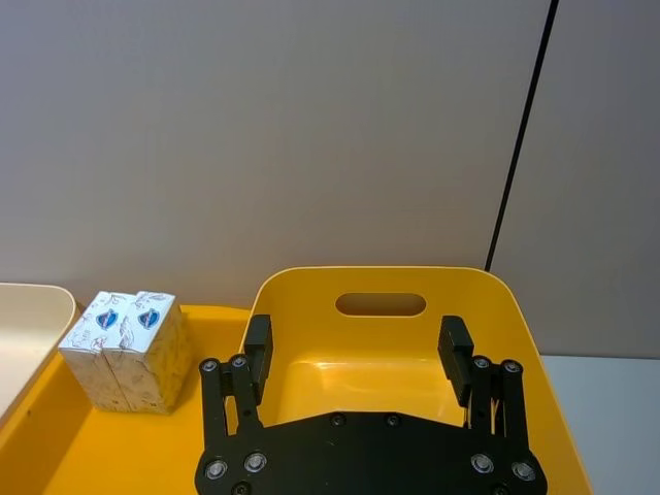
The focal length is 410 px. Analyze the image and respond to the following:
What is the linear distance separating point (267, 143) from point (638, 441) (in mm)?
387

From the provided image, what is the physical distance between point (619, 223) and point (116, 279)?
0.44 metres

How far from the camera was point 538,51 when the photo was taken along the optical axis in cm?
23.0

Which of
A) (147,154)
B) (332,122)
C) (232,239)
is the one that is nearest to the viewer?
(332,122)

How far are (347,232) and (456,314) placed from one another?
12.7cm

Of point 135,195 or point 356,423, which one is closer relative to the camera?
point 356,423

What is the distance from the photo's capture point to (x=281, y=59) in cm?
24.6

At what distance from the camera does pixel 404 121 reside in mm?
265

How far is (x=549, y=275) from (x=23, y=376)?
1.691 ft

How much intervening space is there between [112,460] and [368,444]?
327mm

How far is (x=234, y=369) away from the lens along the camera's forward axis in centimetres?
14.4

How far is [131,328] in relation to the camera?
0.32 m

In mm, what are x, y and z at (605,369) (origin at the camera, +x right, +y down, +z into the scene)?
(264, 118, 386)

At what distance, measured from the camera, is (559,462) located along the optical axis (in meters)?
0.23

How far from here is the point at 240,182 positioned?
0.31 metres

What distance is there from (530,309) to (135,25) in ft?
1.23

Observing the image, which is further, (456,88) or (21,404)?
(21,404)

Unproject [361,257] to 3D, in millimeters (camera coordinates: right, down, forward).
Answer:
(25, 8, 346)

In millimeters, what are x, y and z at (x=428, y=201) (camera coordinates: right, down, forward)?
(73, -34, 304)

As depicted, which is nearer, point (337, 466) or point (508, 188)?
point (337, 466)

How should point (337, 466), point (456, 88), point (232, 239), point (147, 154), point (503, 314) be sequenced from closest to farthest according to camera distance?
point (337, 466), point (456, 88), point (147, 154), point (503, 314), point (232, 239)

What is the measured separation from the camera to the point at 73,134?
11.62 inches

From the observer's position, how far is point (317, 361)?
0.40 meters
